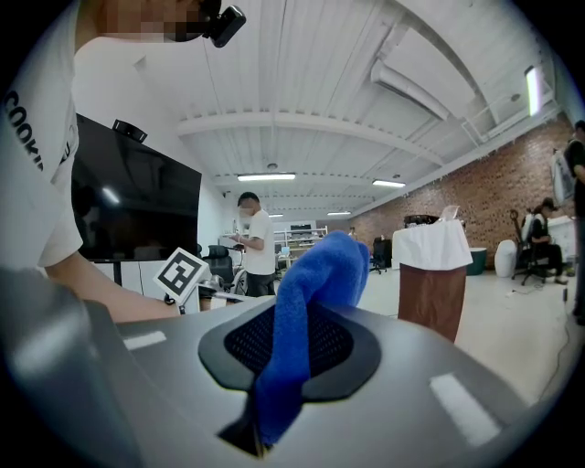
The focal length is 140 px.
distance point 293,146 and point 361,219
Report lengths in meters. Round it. roughly 4.81 meters
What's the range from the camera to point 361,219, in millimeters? Depth: 5920 millimeters.
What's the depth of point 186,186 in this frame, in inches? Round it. About 34 inches.
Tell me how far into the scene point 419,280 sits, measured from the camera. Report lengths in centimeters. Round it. Roughly 59 centimeters from the viewpoint.
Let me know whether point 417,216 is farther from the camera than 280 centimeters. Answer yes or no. no
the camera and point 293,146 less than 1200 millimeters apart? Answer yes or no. no
